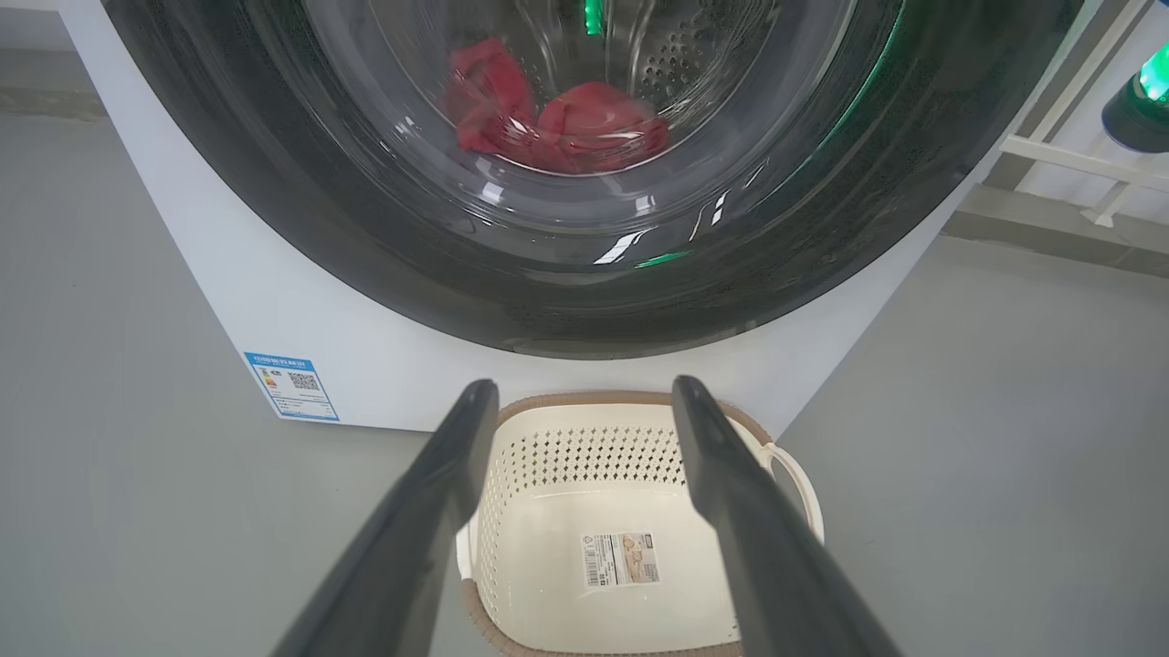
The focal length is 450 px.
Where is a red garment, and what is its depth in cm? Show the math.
Position in the image: (598, 133)
Opposite edges: (449, 86), (667, 141)
Size in the image = √((667 - 449)² + (141 - 86)²) = 225 px
Physical size ≈ 18.2 cm
Depth = focal length × physical size / size in the image = 450 × 18.2 / 225 = 36.4 cm
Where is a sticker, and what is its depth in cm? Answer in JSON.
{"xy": [289, 380], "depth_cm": 48.0}
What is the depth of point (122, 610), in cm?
38.5
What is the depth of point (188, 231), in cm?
34.4
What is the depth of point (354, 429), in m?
0.553
